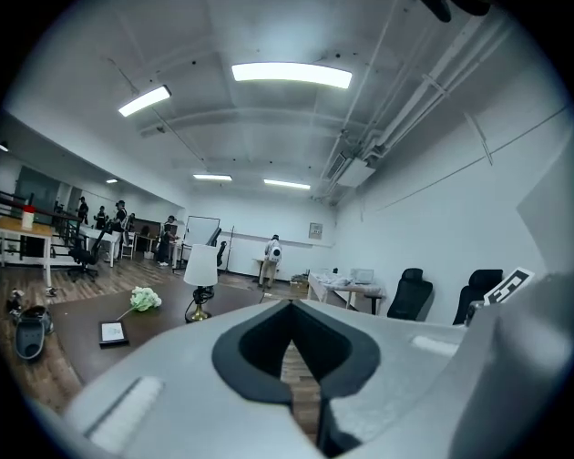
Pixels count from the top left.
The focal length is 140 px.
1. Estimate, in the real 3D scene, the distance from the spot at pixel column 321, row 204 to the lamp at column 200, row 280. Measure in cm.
I get 443 cm.
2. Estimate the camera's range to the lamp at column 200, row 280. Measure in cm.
The camera is 51 cm from the lamp at column 200, row 280.
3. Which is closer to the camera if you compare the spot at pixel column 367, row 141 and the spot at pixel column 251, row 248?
The spot at pixel column 367, row 141 is nearer the lens.
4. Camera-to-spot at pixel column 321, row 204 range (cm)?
Close to 454 cm.
